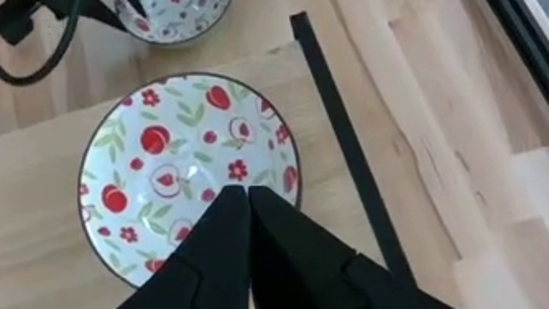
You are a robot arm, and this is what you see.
Looking at the point at (418, 9) and the point at (12, 268), the camera sits closer to the point at (12, 268).
Between the point at (507, 58) and the point at (104, 97), the distance is 394 mm.
The point at (507, 58) has a depth from the camera of 527 mm.
